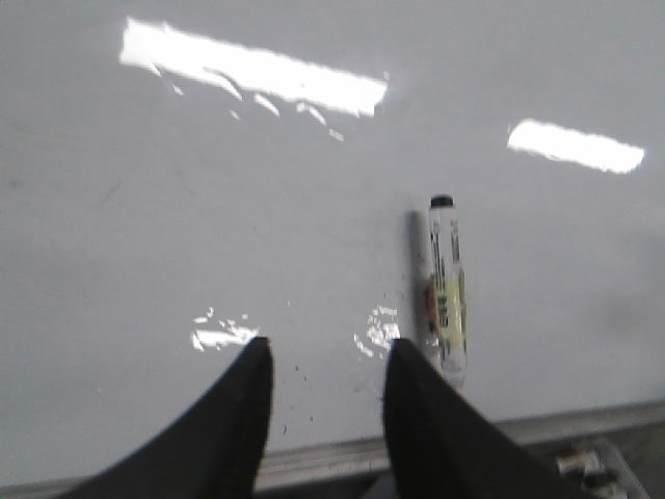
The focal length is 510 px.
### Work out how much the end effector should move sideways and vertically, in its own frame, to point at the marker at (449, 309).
right: 7.1 centimetres; down: 7.9 centimetres

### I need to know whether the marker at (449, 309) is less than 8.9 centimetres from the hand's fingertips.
no

